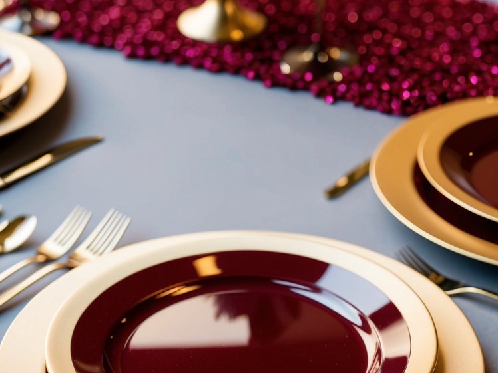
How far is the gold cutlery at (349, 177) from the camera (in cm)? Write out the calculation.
Edges: (325, 198), (369, 164)
True size ~ 5.4 cm
Size in pixels = sqrt((369 - 325)**2 + (198 - 164)**2) = 56 px
Focal length ~ 880 px
Distance = focal length * true size / size in pixels = 880 * 5.4 / 56 = 84.9 cm
